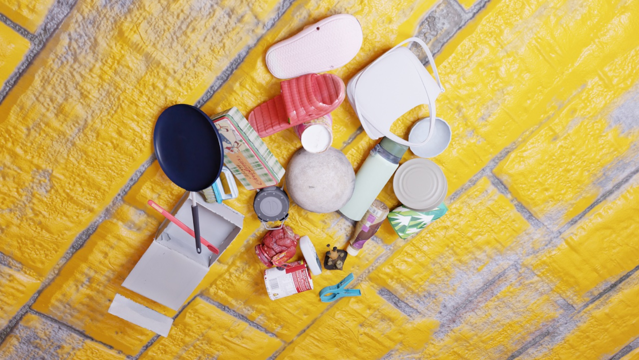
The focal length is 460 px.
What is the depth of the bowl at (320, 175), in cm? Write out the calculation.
Opposite edges: (284, 180), (355, 179)
Real size across the line of sight ≈ 16.9 cm
Size in pixels = √((355 - 284)² + (180 - 179)²) = 71 px
Depth = focal length × real size / size in pixels = 460 × 16.9 / 71 = 109.5 cm
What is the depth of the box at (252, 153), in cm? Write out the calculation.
Opposite edges: (215, 114), (269, 186)
Real size across the line of sight ≈ 20.7 cm
Size in pixels = √((269 - 215)² + (186 - 114)²) = 90 px
Depth = focal length × real size / size in pixels = 460 × 20.7 / 90 = 105.8 cm
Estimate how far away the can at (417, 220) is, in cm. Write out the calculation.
Opposite edges: (396, 233), (443, 202)
Real size across the line of sight ≈ 14.7 cm
Size in pixels = √((443 - 396)² + (233 - 202)²) = 56 px
Depth = focal length × real size / size in pixels = 460 × 14.7 / 56 = 120.8 cm
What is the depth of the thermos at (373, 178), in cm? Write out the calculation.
Opposite edges: (395, 142), (347, 217)
Real size across the line of sight ≈ 22.1 cm
Size in pixels = √((395 - 347)² + (217 - 142)²) = 89 px
Depth = focal length × real size / size in pixels = 460 × 22.1 / 89 = 114.2 cm
